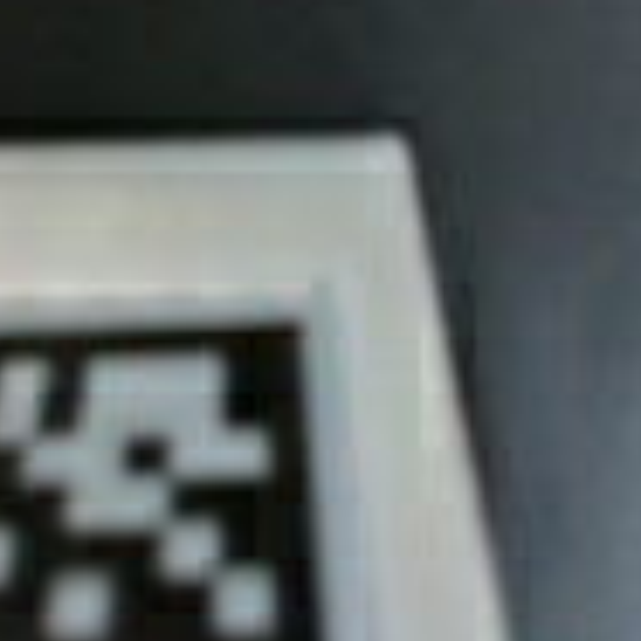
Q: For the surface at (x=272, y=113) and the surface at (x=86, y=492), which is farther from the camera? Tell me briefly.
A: The surface at (x=272, y=113), I'd say.
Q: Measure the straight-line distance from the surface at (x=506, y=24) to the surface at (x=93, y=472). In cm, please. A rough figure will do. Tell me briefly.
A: That's roughly 4cm.
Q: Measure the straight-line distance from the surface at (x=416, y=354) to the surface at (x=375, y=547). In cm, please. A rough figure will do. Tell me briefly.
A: Roughly 1cm in a straight line.
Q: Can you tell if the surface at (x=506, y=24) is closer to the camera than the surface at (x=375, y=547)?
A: No
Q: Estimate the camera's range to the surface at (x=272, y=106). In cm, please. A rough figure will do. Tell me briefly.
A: The surface at (x=272, y=106) sits about 8cm away.
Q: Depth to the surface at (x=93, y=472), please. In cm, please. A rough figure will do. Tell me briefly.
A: 5cm or so.
